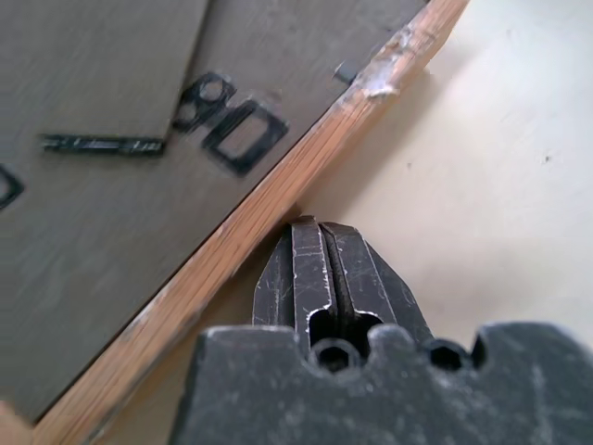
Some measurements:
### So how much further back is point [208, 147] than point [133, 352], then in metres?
0.020 meters.

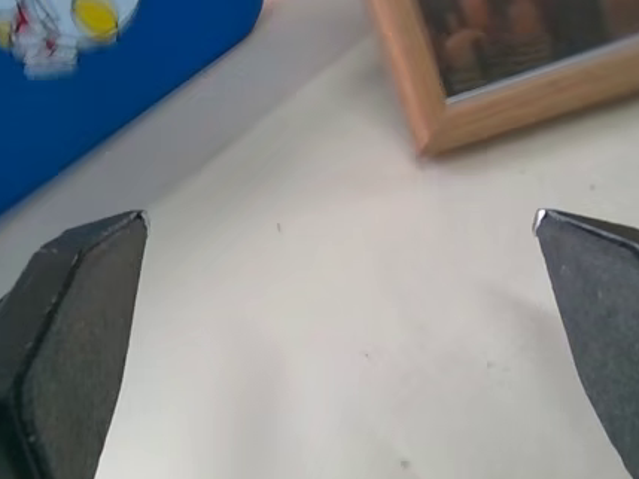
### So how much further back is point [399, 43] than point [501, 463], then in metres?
0.064 meters.

